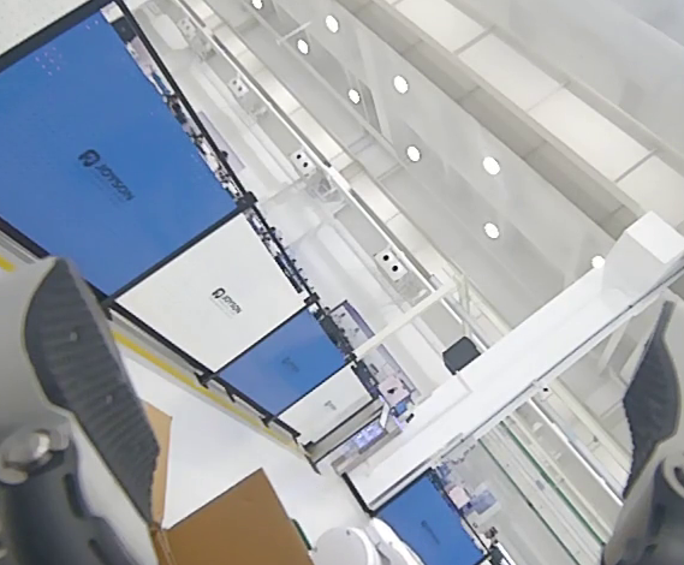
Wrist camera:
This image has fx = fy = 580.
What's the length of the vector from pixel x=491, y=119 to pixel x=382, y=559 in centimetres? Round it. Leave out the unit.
619
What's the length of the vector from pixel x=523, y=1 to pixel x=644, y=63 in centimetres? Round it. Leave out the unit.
140
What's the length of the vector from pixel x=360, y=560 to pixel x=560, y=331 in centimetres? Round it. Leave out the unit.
550
